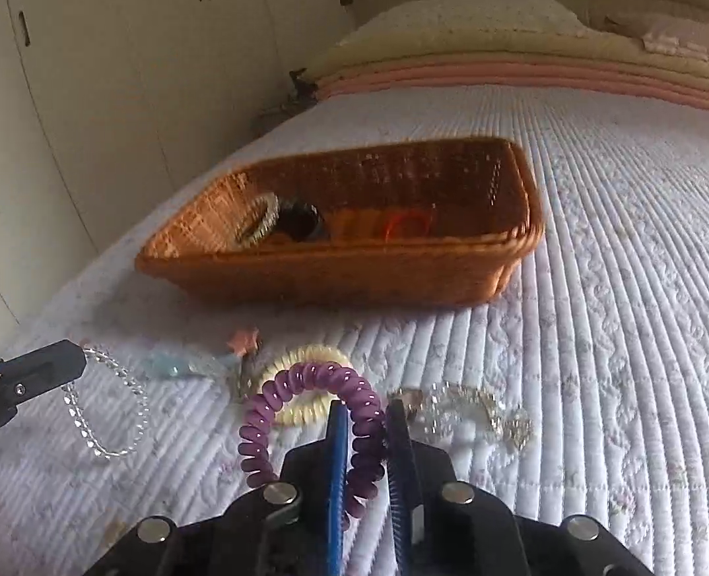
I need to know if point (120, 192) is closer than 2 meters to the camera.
Yes
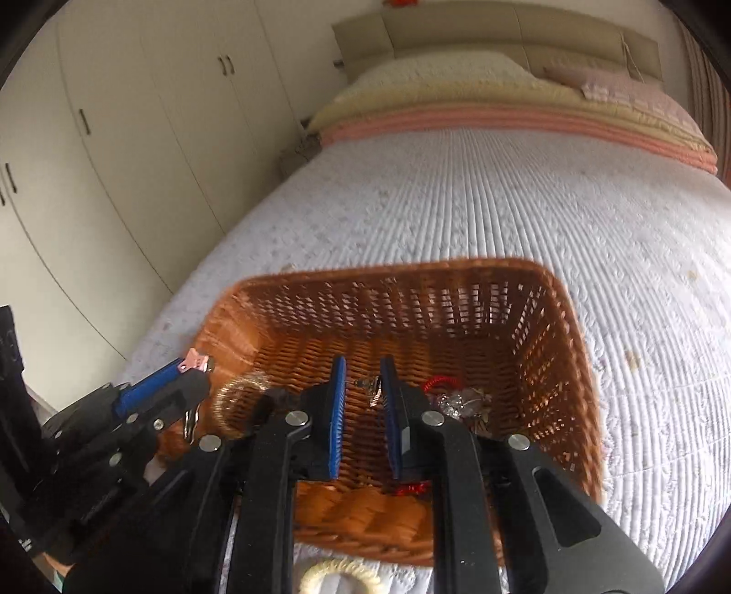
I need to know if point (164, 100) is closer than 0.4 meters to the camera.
No
